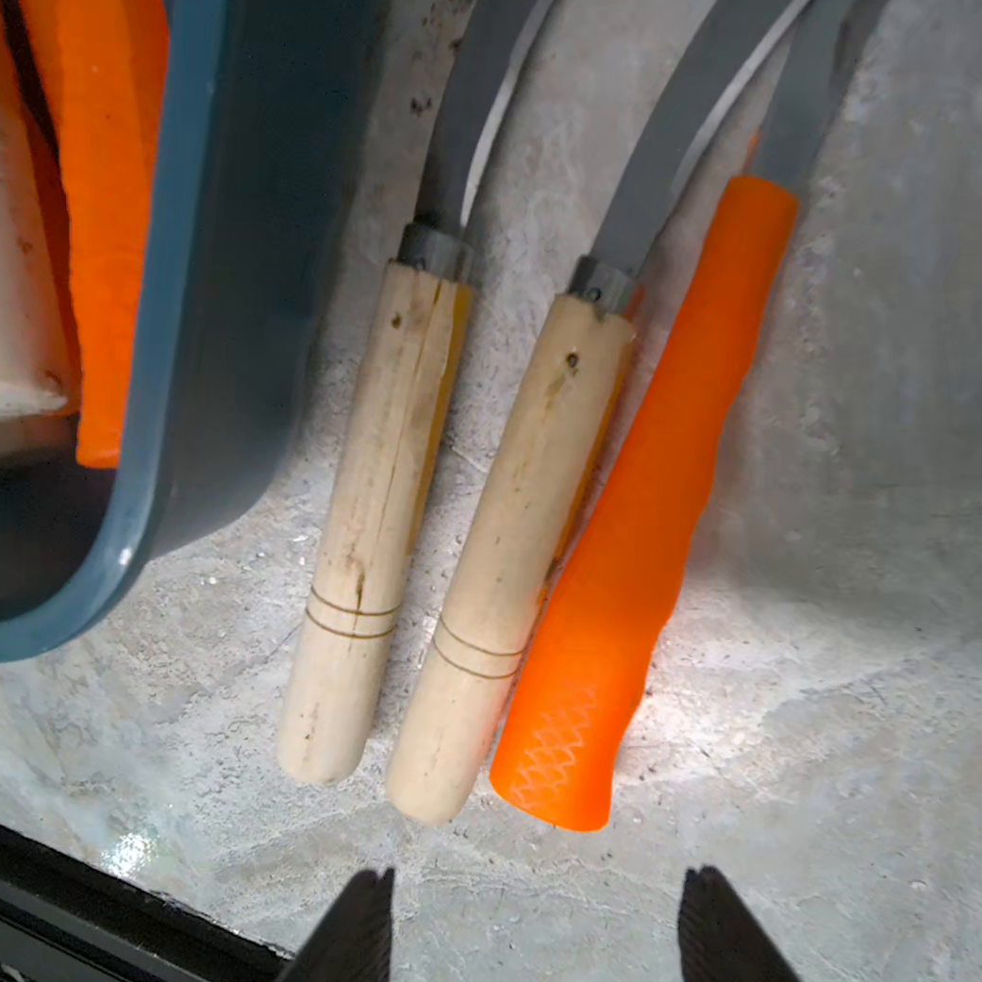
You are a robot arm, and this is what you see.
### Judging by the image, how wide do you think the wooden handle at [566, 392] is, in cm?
Approximately 2.1 cm.

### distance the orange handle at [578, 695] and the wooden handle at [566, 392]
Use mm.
They're about 65 mm apart.

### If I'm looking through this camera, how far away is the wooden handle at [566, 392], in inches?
The wooden handle at [566, 392] sits about 5.4 in away.

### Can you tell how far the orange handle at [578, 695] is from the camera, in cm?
The orange handle at [578, 695] sits about 14.9 cm away.

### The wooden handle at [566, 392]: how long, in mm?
Estimated 122 mm.

